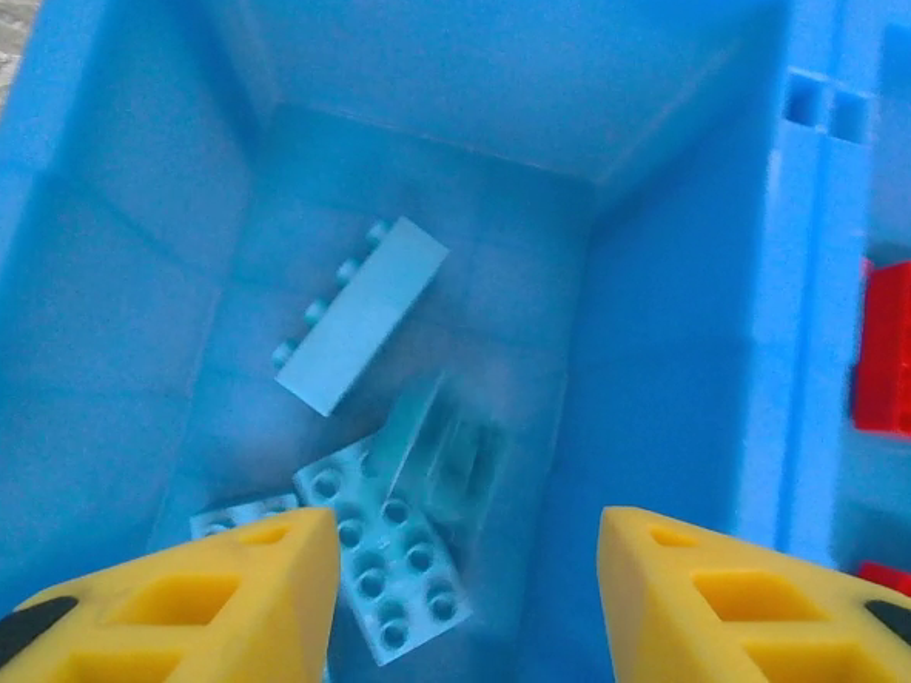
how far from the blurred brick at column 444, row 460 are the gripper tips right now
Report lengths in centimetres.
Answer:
11.6 cm
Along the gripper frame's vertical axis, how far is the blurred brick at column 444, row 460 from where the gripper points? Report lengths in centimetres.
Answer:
down 6.3 cm
